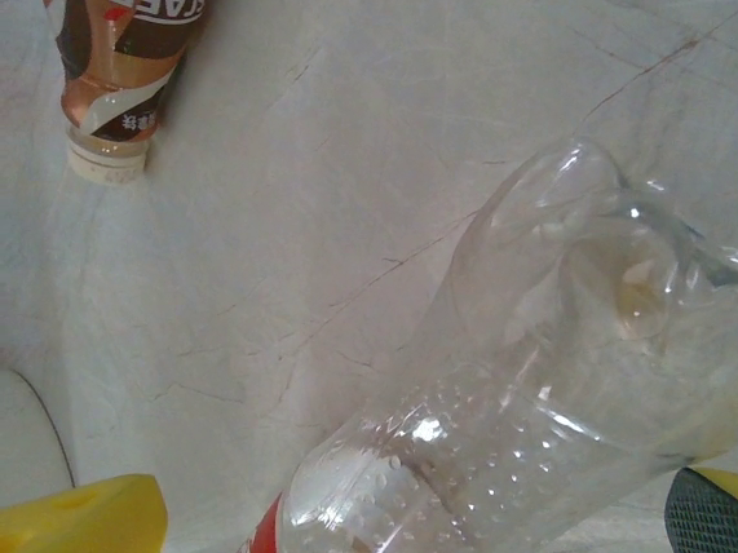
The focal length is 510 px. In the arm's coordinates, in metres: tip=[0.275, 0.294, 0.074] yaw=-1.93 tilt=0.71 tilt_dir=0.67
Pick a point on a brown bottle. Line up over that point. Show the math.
Brown bottle: pixel (122, 43)
Spot straight below the gripper: (522, 426)
Offset right in the picture ≈ -0.148 m
Offset up in the picture ≈ 0.122 m
Picture right, in the arm's axes = (cos(yaw), sin(yaw)) = (cos(-1.93), sin(-1.93)) = (-0.352, -0.936)
Picture up, in the arm's axes = (-sin(yaw), cos(yaw)) = (0.936, -0.352)
Move = offset right × picture right + offset up × picture up = -0.148 × (-0.352, -0.936) + 0.122 × (0.936, -0.352) = (0.166, 0.096) m
Goal = tip + move = (0.275, 0.294) + (0.166, 0.096) = (0.441, 0.390) m
Length of the move = √(0.166² + 0.096²) = 0.192 m
Lined up already (within 0.02 m)? 0.192 ≥ 0.02, so no
